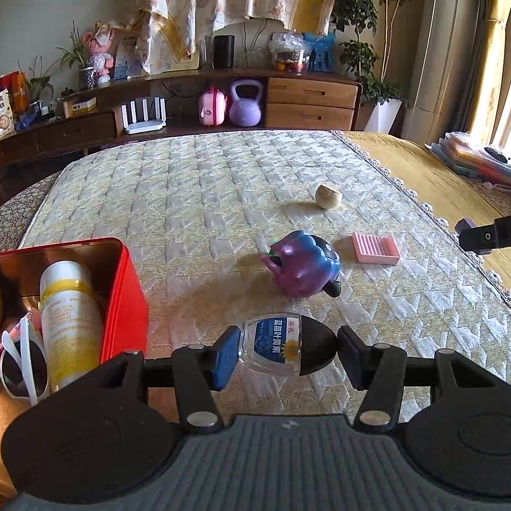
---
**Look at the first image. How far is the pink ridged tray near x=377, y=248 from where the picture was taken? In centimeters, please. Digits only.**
28.4

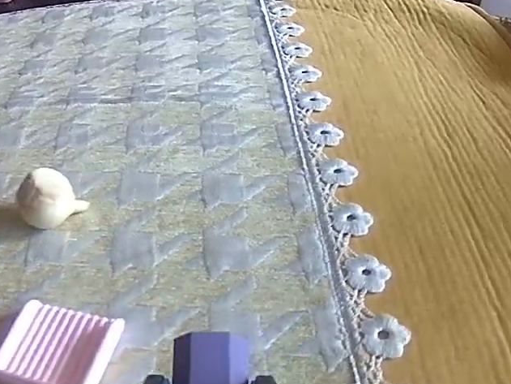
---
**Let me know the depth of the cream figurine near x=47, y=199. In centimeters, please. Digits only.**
28.0

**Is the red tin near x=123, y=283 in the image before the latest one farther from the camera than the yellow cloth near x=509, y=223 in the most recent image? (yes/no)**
no

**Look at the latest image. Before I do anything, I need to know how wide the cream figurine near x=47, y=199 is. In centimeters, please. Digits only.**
3.0

